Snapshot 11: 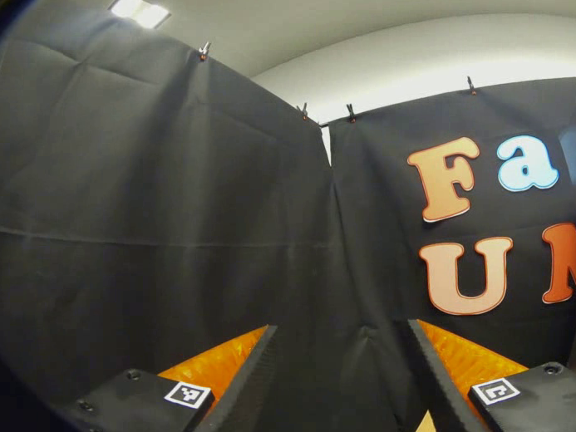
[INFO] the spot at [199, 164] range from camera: 57.3 cm
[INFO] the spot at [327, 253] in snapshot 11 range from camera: 96.1 cm
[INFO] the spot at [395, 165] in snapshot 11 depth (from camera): 98.1 cm
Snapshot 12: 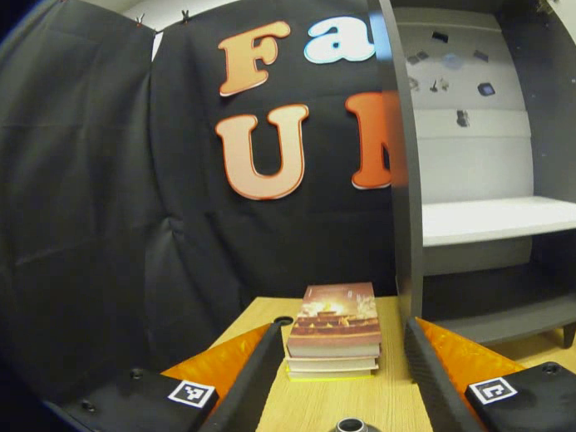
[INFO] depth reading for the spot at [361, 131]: 71.4 cm
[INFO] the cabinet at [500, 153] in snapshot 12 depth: 45.7 cm
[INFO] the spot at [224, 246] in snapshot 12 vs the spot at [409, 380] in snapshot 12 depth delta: 61.0 cm
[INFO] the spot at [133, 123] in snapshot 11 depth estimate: 43.5 cm
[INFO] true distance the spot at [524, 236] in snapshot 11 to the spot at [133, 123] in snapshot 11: 114.3 cm
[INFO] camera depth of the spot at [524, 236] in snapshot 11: 62.1 cm
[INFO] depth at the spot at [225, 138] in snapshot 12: 87.7 cm
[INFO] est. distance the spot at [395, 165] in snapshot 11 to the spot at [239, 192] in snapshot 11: 65.2 cm
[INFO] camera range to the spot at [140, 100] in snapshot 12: 85.2 cm
